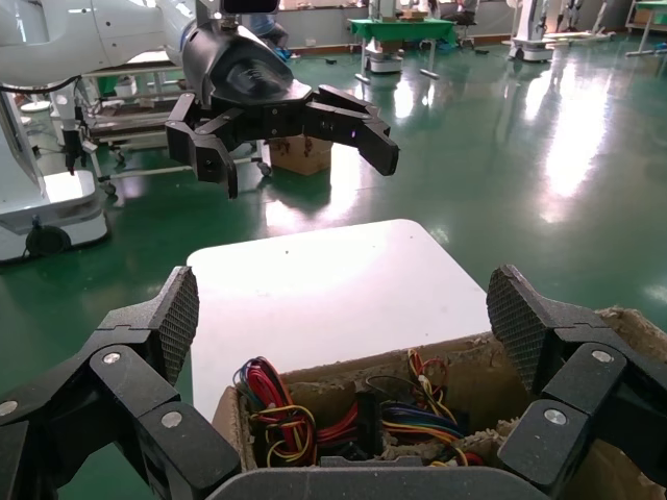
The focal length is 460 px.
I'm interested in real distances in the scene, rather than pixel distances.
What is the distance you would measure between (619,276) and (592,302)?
238 mm

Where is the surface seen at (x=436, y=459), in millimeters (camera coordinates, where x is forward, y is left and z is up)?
(345, -77, -159)

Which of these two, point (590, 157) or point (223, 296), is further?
point (590, 157)

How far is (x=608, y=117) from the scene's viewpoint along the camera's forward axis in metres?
3.505

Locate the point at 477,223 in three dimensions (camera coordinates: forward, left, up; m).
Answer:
(2.188, -0.680, 0.126)

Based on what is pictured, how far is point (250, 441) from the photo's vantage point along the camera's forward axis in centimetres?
34.3

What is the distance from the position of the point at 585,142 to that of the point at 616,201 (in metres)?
0.884

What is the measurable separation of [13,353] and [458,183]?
7.293ft

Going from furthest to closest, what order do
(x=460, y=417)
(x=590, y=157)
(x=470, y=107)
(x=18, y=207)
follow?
(x=470, y=107) → (x=590, y=157) → (x=18, y=207) → (x=460, y=417)

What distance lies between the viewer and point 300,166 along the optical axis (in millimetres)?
2594

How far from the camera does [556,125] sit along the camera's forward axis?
3.360 metres

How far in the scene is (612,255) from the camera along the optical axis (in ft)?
6.489

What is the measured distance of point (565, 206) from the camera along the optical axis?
2.339 meters

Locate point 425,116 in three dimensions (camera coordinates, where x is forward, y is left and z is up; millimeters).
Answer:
(3585, -713, 1043)

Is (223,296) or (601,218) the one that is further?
(601,218)

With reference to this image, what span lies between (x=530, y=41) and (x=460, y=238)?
13.329 ft

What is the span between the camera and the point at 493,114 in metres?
3.598

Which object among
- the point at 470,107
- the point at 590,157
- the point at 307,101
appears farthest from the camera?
the point at 470,107

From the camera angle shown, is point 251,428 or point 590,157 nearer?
point 251,428

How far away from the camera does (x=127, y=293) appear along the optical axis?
186.6cm

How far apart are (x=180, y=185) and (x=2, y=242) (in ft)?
3.181

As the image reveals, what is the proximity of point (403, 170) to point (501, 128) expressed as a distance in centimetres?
108.3

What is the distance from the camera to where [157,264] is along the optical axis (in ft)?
6.636
